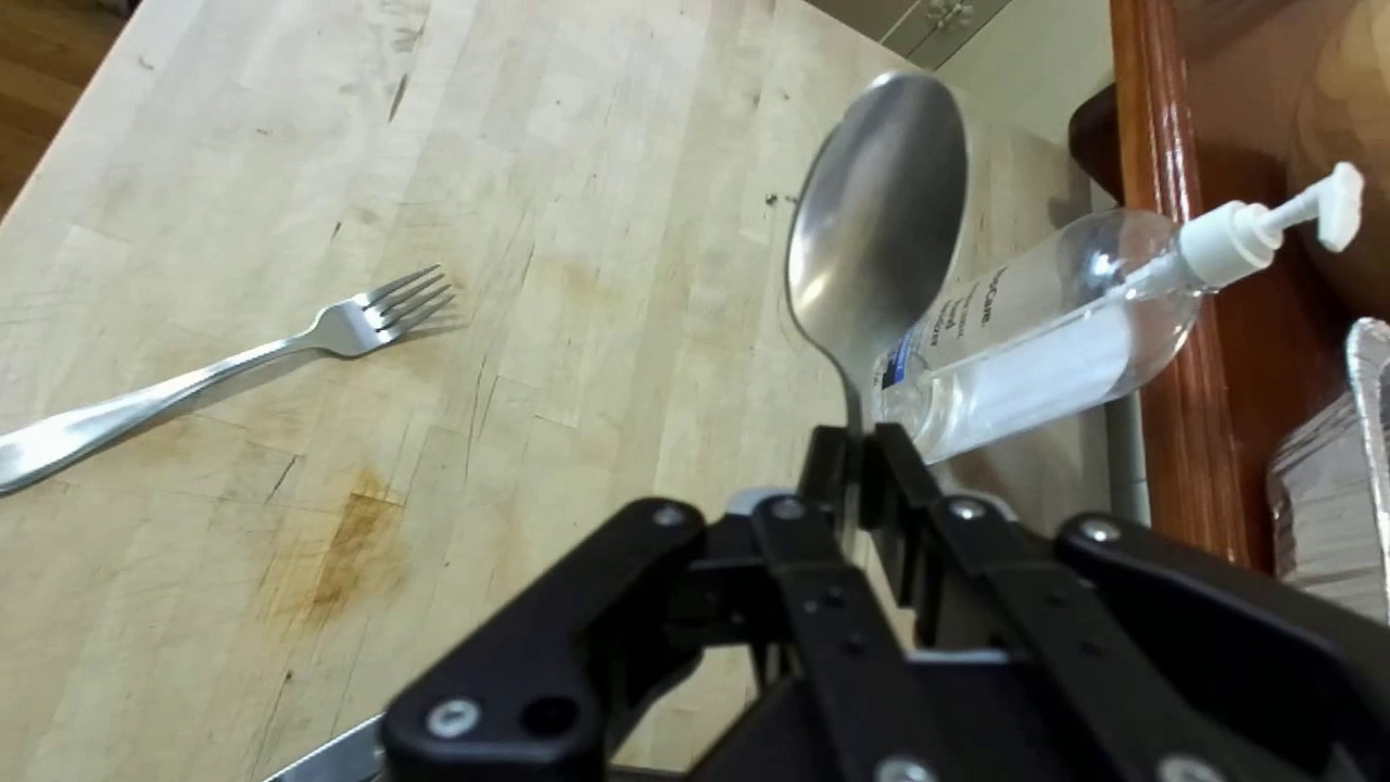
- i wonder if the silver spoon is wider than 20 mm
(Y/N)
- Y.
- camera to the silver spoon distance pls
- The camera is 157 mm from the silver spoon.
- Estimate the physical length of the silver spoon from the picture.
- My estimate is 57 mm.
